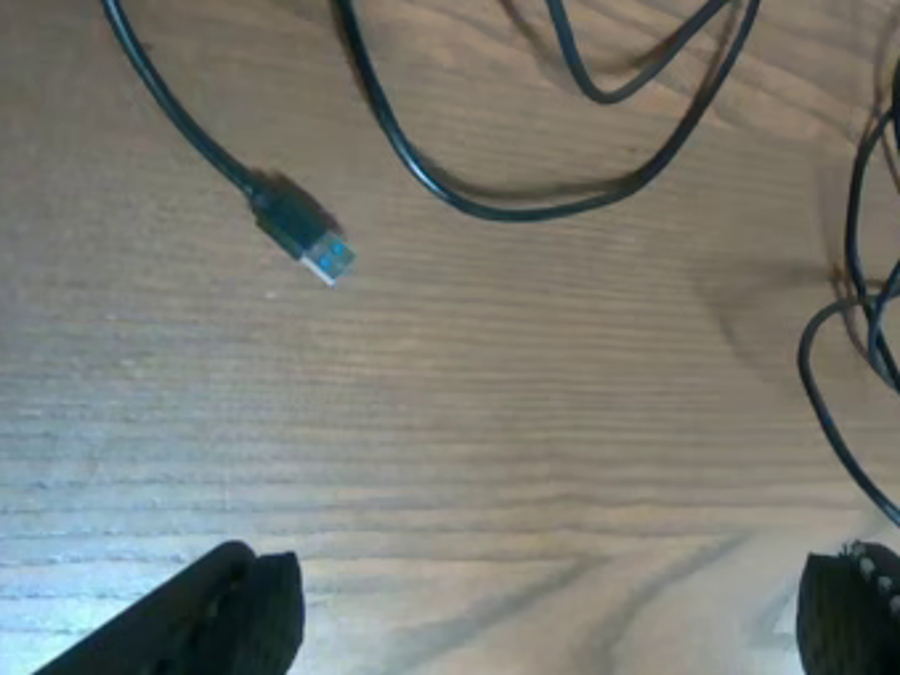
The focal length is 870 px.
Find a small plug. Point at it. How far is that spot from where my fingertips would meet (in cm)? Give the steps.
Where the fingertips would meet: at (547, 593), depth ≈ 9.5 cm
Small plug: at (298, 224), depth ≈ 26.3 cm
Forward = object depth − fingertip depth = 26.3 − 9.5 = 16.8 cm
Right of the fingertips ≈ -7.7 cm
Down from the fingertips ≈ -5.3 cm
Total distance = √(forward² + right² + down²) = √(16.8² + (-7.7)² + (-5.3)²) = 19.2 cm
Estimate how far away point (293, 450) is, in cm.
27.4
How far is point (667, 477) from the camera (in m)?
0.363
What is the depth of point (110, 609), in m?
0.246
